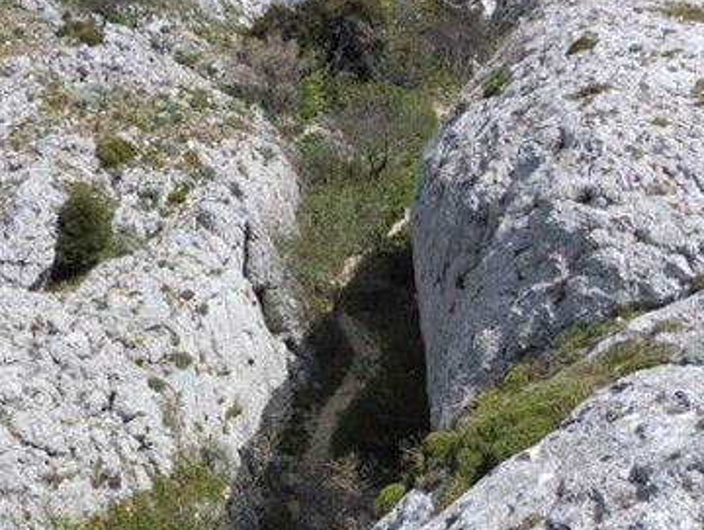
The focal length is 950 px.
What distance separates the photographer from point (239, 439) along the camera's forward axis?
99.5 feet

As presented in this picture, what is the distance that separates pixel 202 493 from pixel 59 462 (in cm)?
412

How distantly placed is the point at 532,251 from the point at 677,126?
19.8ft

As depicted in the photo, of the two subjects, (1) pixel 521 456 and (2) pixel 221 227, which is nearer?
(1) pixel 521 456

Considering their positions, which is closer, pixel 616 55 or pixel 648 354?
pixel 648 354

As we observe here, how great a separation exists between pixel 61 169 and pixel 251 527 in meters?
16.8

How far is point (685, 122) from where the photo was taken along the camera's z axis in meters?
27.0

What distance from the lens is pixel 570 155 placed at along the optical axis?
26.3 meters

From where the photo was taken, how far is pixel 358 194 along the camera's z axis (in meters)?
44.3

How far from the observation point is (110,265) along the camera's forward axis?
32.0m

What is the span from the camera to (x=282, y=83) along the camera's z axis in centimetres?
5034

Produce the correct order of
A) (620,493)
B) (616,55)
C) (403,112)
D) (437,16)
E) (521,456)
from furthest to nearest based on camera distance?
1. (437,16)
2. (403,112)
3. (616,55)
4. (521,456)
5. (620,493)

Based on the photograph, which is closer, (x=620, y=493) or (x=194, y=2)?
(x=620, y=493)

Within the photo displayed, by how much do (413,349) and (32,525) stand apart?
16359 millimetres

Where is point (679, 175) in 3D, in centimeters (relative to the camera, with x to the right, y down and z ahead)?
(828, -224, 2464)

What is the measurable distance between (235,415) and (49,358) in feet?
20.9

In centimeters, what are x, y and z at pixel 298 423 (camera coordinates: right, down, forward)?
(-185, 544, 3235)

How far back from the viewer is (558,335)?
73.2ft

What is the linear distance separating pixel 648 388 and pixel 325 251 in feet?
79.7

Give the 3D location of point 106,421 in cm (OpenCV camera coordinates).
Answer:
(-713, 454, 2723)

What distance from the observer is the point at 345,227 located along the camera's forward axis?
1634 inches

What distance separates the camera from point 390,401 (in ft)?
109

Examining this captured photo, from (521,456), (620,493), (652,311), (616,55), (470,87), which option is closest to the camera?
(620,493)
